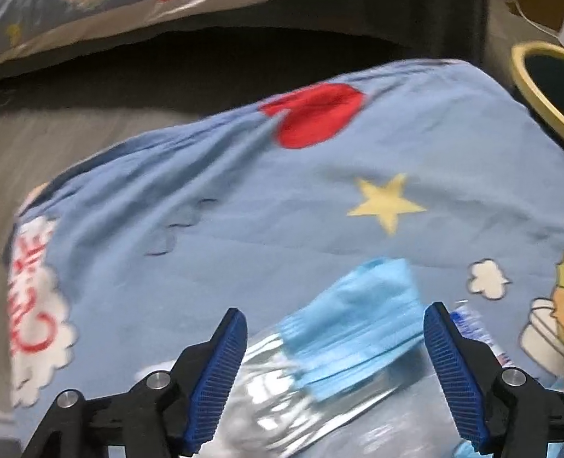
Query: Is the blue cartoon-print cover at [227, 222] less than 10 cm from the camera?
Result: nope
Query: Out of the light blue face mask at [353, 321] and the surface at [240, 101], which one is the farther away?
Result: the surface at [240, 101]
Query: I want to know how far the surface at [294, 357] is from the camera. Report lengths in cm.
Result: 16.7 cm
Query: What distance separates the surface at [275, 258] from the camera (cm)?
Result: 21.6 cm
